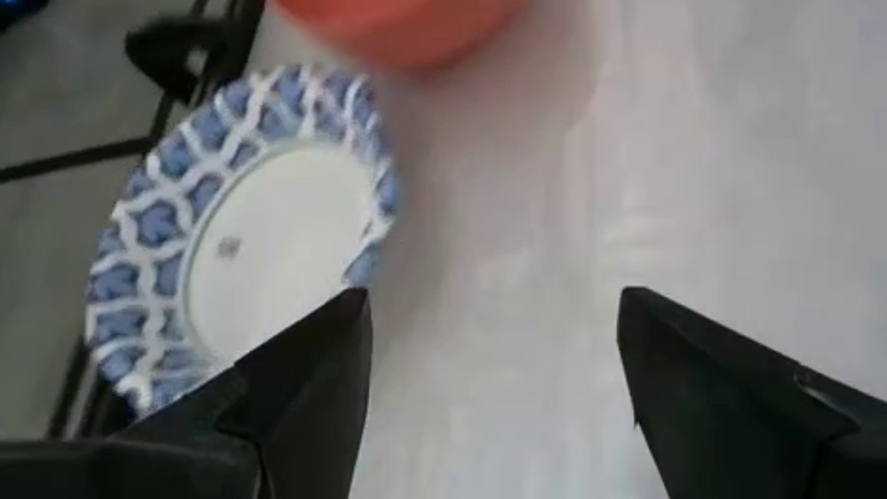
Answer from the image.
The lateral move that lines the hand up with the patterned bowl near column 233, row 244 is 0.132 m left.
In the gripper's forward direction, the gap from the tips to the patterned bowl near column 233, row 244 measures 0.240 m.
